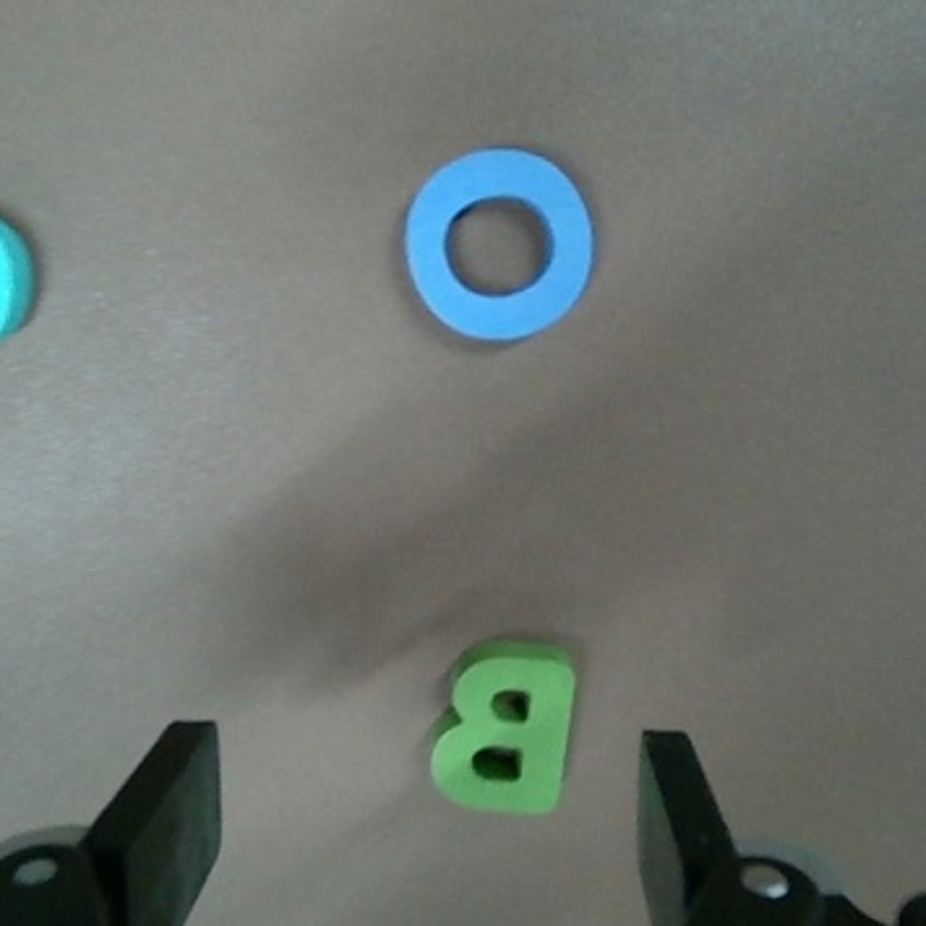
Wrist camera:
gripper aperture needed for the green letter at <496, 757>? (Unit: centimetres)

Around 2.3 centimetres.

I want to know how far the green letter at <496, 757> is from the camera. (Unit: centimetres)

Around 19.7 centimetres.

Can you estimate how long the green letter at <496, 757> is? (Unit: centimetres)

Around 3.2 centimetres.

